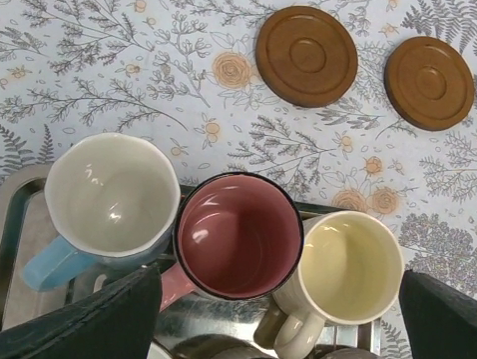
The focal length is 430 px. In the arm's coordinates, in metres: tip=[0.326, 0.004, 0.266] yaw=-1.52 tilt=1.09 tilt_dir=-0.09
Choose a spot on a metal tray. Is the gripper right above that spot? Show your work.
Metal tray: pixel (201, 318)
Where the gripper would land: (228, 297)
Error right in the picture: about -0.009 m
Error up in the picture: about -0.014 m
Picture right, in the arm's axes = (cos(yaw), sin(yaw)) = (cos(-1.52), sin(-1.52)) = (0.051, -0.999)
Picture up, in the arm's axes = (-sin(yaw), cos(yaw)) = (0.999, 0.051)
Move = error right * picture right + error up * picture up = -0.009 * (0.051, -0.999) + (-0.014) * (0.999, 0.051) = (-0.014, 0.008) m
Target = tip + move = (0.326, 0.004) + (-0.014, 0.008) = (0.312, 0.012) m
Length of the move = sqrt((-0.014)^2 + 0.008^2) = 0.016 m
Lined up (within 0.02 m)? 0.016 < 0.02, so yes
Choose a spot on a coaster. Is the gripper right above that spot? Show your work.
Coaster: pixel (306, 55)
Where the gripper would land: (228, 297)
Error right in the picture: about 0.088 m
Error up in the picture: about 0.255 m
Picture right, in the arm's axes = (cos(yaw), sin(yaw)) = (cos(-1.52), sin(-1.52)) = (0.051, -0.999)
Picture up, in the arm's axes = (-sin(yaw), cos(yaw)) = (0.999, 0.051)
Move = error right * picture right + error up * picture up = 0.088 * (0.051, -0.999) + 0.255 * (0.999, 0.051) = (0.259, -0.075) m
Target = tip + move = (0.326, 0.004) + (0.259, -0.075) = (0.585, -0.071) m
Length of the move = sqrt(0.259^2 + (-0.075)^2) = 0.270 m
Lined up (within 0.02 m)? 0.270 >= 0.02, so no
